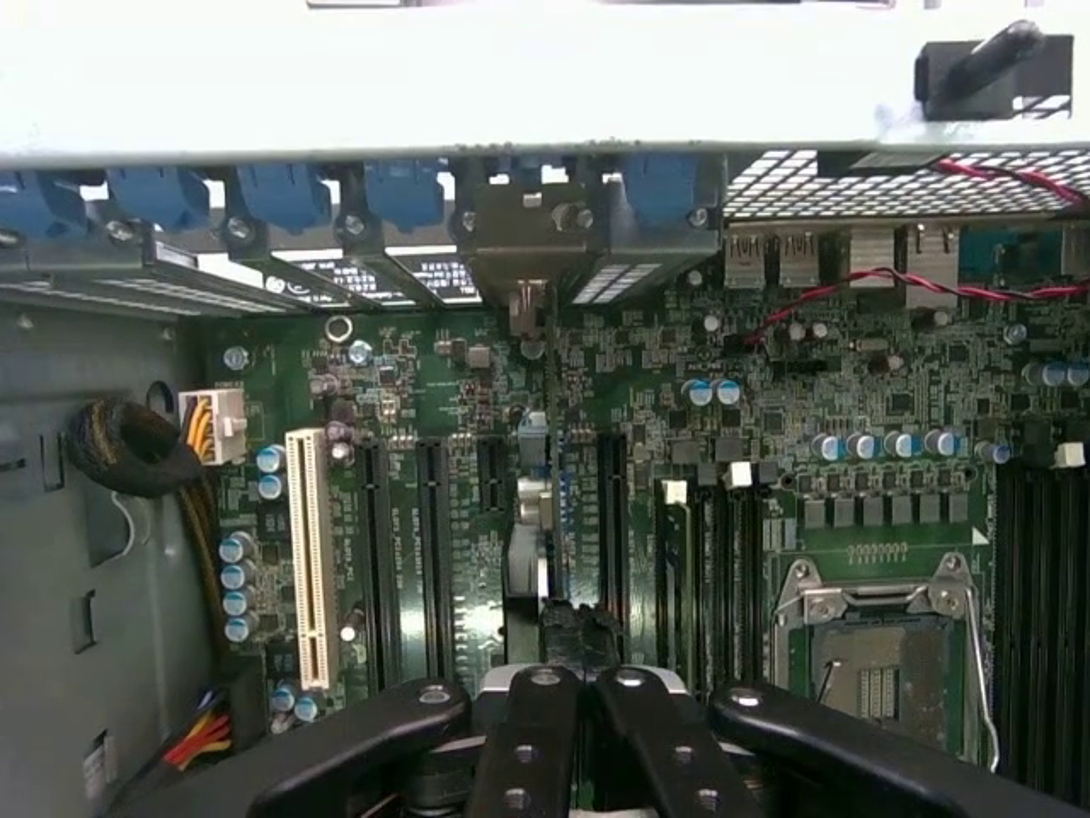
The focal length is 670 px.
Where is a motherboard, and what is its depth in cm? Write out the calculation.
Position in the image: (758, 481)
Opposite edges: (220, 470), (1003, 507)
Size in pixels = √((1003 − 220)² + (507 − 470)²) = 784 px
Actual size ≈ 27.6 cm
Distance = focal length × actual size / size in pixels = 670 × 27.6 / 784 = 23.6 cm
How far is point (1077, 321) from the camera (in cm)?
23.6
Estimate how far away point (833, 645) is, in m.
0.239
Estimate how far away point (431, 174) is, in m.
0.107
